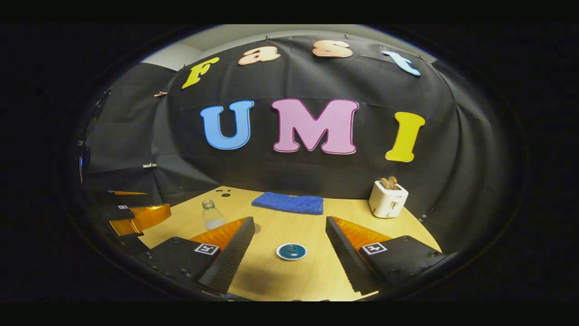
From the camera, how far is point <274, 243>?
41.7 cm
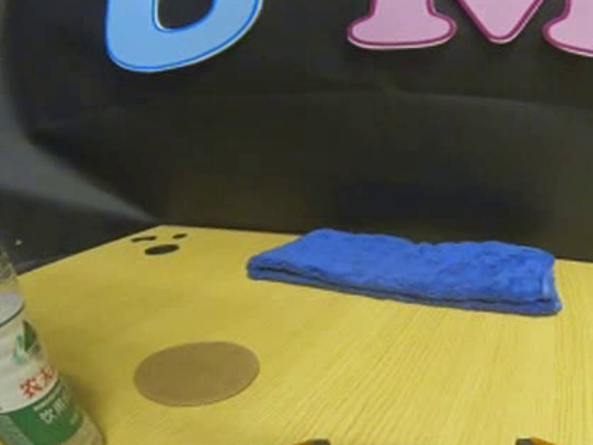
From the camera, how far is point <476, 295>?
37.2 cm
